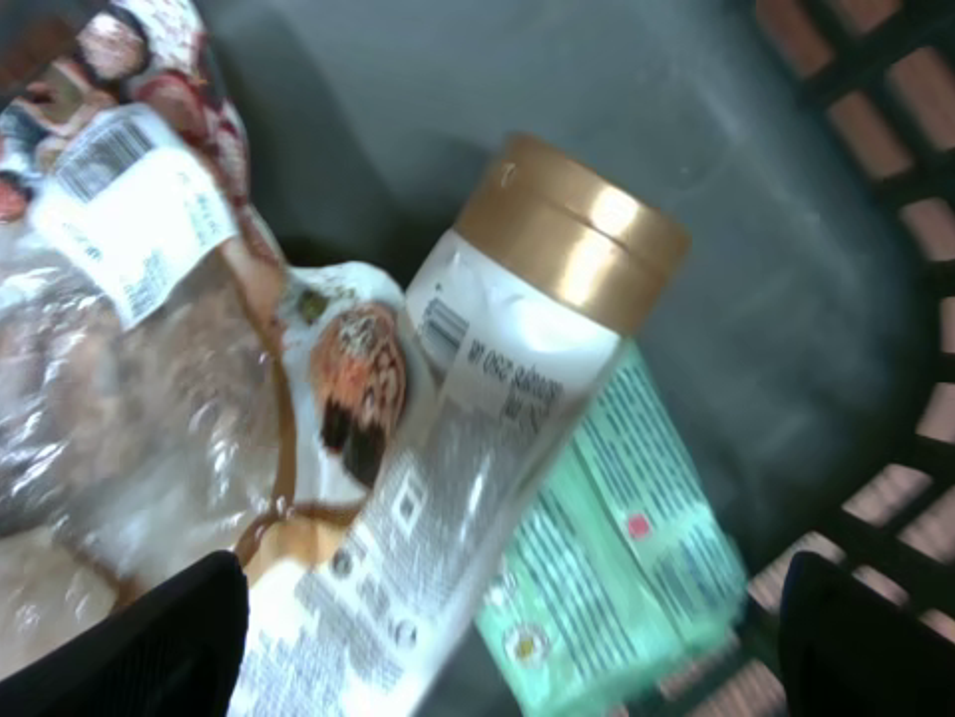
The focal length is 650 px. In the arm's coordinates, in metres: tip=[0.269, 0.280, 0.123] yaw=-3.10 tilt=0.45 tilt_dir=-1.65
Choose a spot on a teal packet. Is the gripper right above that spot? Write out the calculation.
Teal packet: at (613, 598)
Spot straight below the gripper: (484, 503)
Error right in the picture ~ 0.037 m
Error up in the picture ~ -0.033 m
Picture right, in the arm's axes = (cos(yaw), sin(yaw)) = (cos(-3.10), sin(-3.10)) = (-0.999, -0.042)
Picture up, in the arm's axes = (-sin(yaw), cos(yaw)) = (0.042, -0.999)
Move = error right * picture right + error up * picture up = 0.037 * (-0.999, -0.042) + (-0.033) * (0.042, -0.999) = (-0.038, 0.031) m
New position = tip + move = (0.269, 0.280) + (-0.038, 0.031) = (0.231, 0.311) m
Length of the move = sqrt((-0.038)**2 + 0.031**2) = 0.049 m
Lined up (within 0.02 m)? 0.049 >= 0.02, so no
